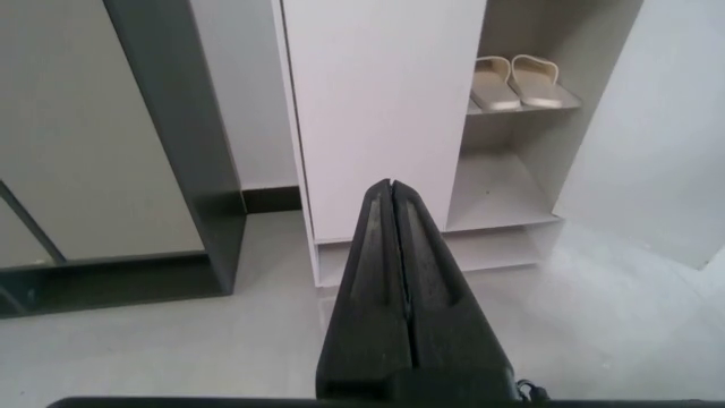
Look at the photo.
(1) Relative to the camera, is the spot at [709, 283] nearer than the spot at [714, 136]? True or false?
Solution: False
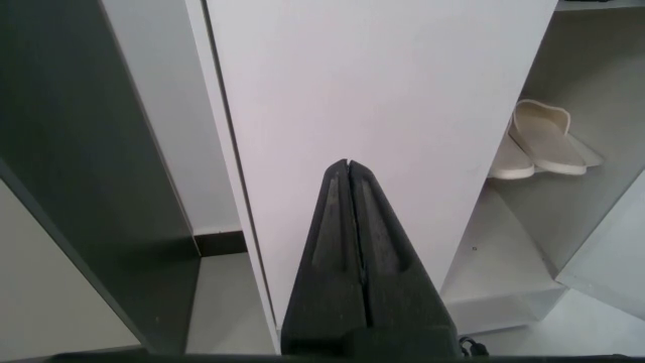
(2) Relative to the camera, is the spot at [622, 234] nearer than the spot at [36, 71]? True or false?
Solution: False
